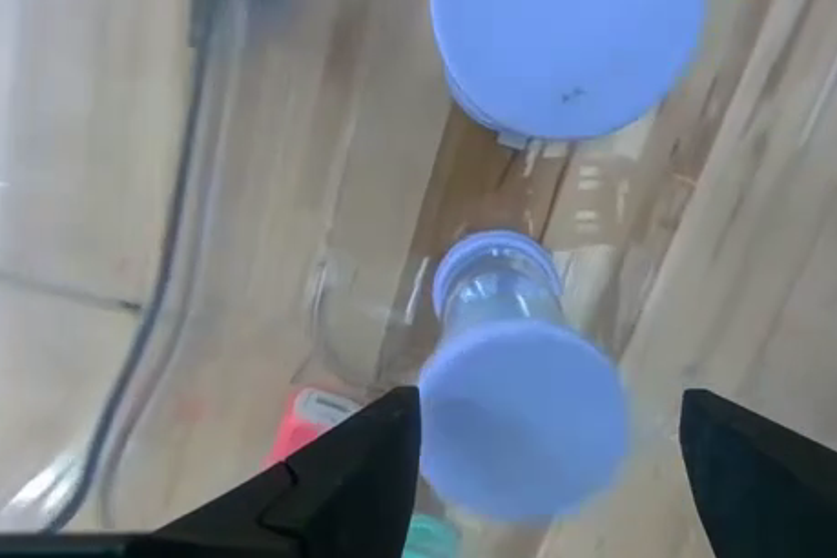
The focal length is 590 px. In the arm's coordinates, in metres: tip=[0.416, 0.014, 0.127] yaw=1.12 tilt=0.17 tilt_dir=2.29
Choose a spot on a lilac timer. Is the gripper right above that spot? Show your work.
Lilac timer: at (520, 418)
Spot straight below the gripper: (545, 413)
Offset right in the picture ≈ -0.005 m
Offset up in the picture ≈ -0.001 m
Picture right, in the arm's axes = (cos(yaw), sin(yaw)) = (cos(1.12), sin(1.12)) = (0.436, 0.900)
Picture up, in the arm's axes = (-sin(yaw), cos(yaw)) = (-0.900, 0.436)
Move = offset right * picture right + offset up * picture up = -0.005 * (0.436, 0.900) + (-0.001) * (-0.900, 0.436) = (-0.001, -0.005) m
Target = tip + move = (0.416, 0.014) + (-0.001, -0.005) = (0.415, 0.009) m
Distance to move = sqrt((-0.001)^2 + (-0.005)^2) = 0.005 m
Lined up (within 0.02 m)? 0.005 < 0.02, so yes
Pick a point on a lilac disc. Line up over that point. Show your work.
Lilac disc: at (566, 53)
Spot straight below the gripper: (545, 413)
Offset right in the picture ≈ 0.002 m
Offset up in the picture ≈ 0.064 m
Picture right, in the arm's axes = (cos(yaw), sin(yaw)) = (cos(1.12), sin(1.12)) = (0.436, 0.900)
Picture up, in the arm's axes = (-sin(yaw), cos(yaw)) = (-0.900, 0.436)
Move = offset right * picture right + offset up * picture up = 0.002 * (0.436, 0.900) + 0.064 * (-0.900, 0.436) = (-0.057, 0.030) m
Target = tip + move = (0.416, 0.014) + (-0.057, 0.030) = (0.359, 0.044) m
Distance to move = sqrt((-0.057)^2 + 0.030^2) = 0.064 m
Lined up already (within 0.02 m)? 0.064 >= 0.02, so no
